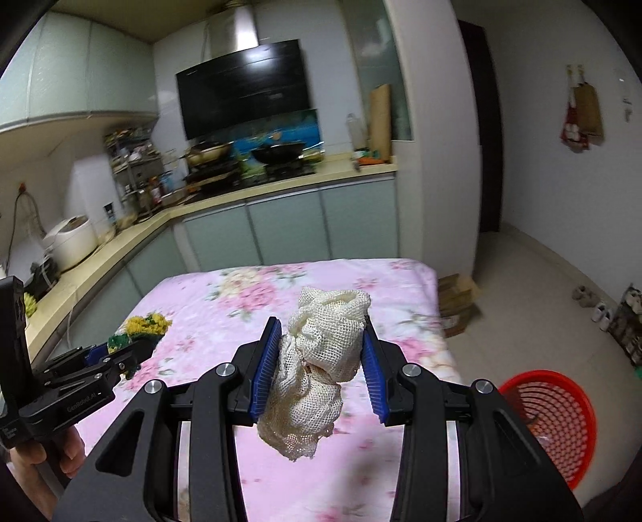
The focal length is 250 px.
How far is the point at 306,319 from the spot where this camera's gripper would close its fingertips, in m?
0.021

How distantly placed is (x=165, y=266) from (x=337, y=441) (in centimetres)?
114.4

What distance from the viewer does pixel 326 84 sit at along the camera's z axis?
131.7 cm

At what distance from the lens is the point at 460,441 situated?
0.054 meters

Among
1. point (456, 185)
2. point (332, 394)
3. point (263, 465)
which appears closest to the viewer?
point (332, 394)

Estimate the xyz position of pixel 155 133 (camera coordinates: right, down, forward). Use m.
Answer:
(-1.182, -0.941, 1.311)

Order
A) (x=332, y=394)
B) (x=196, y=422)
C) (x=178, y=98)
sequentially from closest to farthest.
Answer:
(x=196, y=422) → (x=332, y=394) → (x=178, y=98)

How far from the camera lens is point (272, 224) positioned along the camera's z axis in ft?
3.910

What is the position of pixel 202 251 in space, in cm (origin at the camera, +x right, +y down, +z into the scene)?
(-62.6, -6.3, 122.6)

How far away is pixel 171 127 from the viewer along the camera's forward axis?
1318mm

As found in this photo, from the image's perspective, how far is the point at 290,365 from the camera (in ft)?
0.334

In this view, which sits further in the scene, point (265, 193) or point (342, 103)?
point (342, 103)

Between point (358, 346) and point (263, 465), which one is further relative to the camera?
point (263, 465)

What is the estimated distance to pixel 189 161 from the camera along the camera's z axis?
117.3 cm

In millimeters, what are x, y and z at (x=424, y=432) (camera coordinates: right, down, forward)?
(27, 43, 48)

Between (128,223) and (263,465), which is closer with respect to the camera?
(263,465)

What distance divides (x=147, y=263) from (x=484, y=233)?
2.545 metres

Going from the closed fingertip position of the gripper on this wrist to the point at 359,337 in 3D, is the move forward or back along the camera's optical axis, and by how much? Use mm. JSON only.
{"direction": "back", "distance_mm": 22}

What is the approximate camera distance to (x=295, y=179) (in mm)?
1103

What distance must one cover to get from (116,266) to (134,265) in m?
0.113

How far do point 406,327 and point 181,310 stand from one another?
17.21 inches

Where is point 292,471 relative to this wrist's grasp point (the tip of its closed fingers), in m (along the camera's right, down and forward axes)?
(-0.028, 0.175, 0.056)

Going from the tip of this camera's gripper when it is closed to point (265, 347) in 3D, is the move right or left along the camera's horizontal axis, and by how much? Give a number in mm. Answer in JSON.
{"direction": "left", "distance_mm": 22}

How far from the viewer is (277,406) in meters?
0.093

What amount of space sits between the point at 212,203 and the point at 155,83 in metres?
1.210

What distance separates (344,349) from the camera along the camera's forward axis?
0.104m

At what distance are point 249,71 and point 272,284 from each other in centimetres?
142.1
